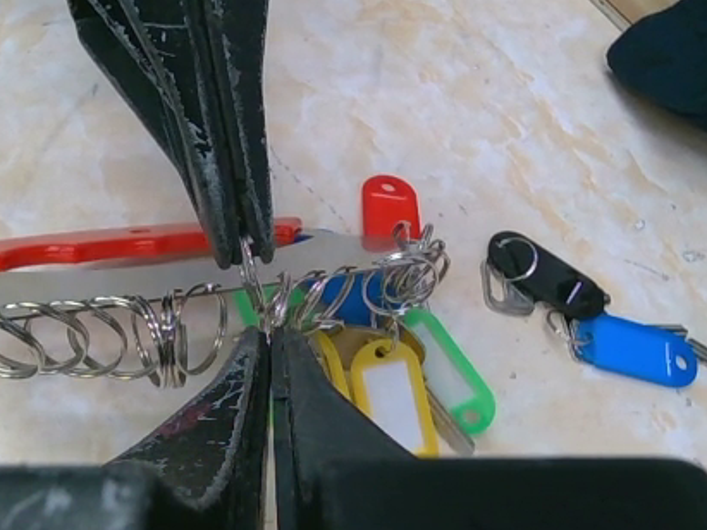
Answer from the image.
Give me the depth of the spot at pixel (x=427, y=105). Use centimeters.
Depth: 30.3 centimeters.
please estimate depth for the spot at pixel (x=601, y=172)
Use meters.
That's 0.309 meters.
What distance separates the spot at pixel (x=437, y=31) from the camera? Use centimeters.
32.8 centimeters from the camera.
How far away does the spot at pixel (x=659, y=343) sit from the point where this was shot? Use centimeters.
It's roughly 26.5 centimeters from the lens.
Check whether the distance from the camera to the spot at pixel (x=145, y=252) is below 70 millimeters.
No.
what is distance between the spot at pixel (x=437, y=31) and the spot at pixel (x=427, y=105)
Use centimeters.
It comes to 5.0 centimeters.
